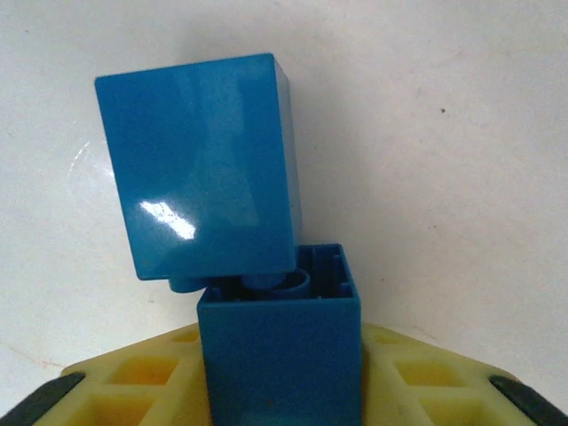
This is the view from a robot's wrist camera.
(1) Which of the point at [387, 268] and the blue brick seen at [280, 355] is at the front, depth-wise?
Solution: the blue brick seen at [280, 355]
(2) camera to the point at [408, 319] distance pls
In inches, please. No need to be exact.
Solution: 4 inches
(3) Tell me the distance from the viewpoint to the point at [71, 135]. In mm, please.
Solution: 94 millimeters
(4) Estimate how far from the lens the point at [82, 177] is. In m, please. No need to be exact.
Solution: 0.10 meters
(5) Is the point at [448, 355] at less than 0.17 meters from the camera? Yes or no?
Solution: yes
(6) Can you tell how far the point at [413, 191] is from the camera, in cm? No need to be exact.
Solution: 9 centimeters
